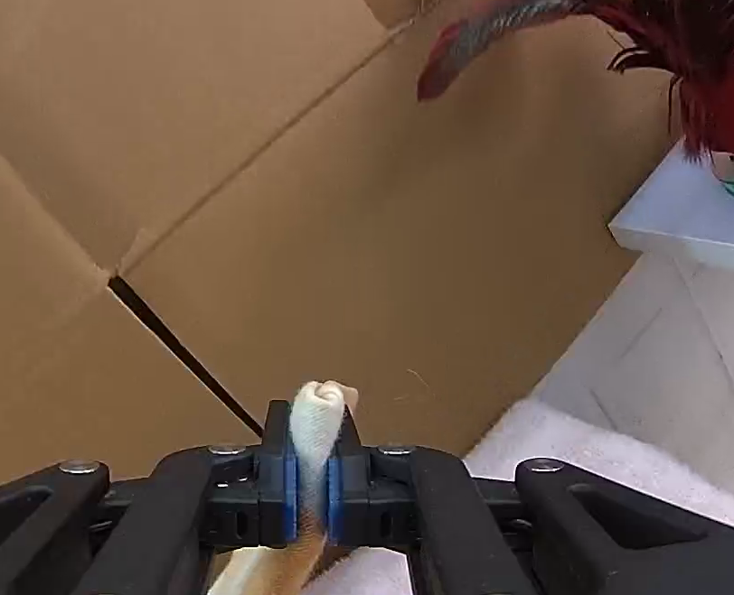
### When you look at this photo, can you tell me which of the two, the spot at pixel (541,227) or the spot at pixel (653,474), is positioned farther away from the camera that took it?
the spot at pixel (541,227)

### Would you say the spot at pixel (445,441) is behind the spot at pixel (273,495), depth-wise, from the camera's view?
Yep.

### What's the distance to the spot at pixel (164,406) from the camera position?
The camera is 22.9 centimetres from the spot at pixel (164,406).

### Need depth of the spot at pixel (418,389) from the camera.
27.0 centimetres from the camera.

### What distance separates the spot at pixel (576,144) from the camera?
Maybe 28.4 centimetres.

